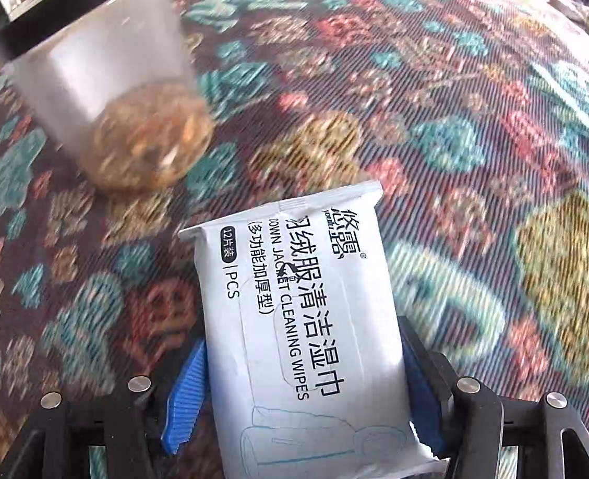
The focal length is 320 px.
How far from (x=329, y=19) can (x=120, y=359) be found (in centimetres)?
30.2

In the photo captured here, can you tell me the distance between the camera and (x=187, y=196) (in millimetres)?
169

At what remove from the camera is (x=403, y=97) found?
0.619 feet

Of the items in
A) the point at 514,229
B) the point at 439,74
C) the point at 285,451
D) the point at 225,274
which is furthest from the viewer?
the point at 439,74

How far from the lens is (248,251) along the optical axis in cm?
11.0

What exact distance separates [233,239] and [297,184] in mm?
61

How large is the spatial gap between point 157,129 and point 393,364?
0.145 m

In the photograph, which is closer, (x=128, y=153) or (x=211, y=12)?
(x=128, y=153)

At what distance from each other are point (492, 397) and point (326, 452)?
0.051 m

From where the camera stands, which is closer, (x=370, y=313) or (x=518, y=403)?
(x=518, y=403)

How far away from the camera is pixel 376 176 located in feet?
0.535

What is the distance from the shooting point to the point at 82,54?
9.1 centimetres

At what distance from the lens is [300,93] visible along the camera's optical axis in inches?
7.62

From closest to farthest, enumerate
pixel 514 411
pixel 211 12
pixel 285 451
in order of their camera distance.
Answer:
1. pixel 514 411
2. pixel 285 451
3. pixel 211 12

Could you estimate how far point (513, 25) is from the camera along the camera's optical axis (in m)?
0.234

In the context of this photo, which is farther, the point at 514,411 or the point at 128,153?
the point at 128,153

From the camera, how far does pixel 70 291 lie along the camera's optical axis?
0.152m

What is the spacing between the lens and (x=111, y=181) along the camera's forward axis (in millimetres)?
167

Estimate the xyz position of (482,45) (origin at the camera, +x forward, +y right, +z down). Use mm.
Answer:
(215, 169, -175)

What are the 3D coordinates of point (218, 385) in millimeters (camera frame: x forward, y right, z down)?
(95, -25, 47)

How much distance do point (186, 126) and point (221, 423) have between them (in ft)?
0.458

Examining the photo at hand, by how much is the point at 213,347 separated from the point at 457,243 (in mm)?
119

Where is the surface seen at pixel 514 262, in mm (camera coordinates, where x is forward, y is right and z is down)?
(134, 110, 12)
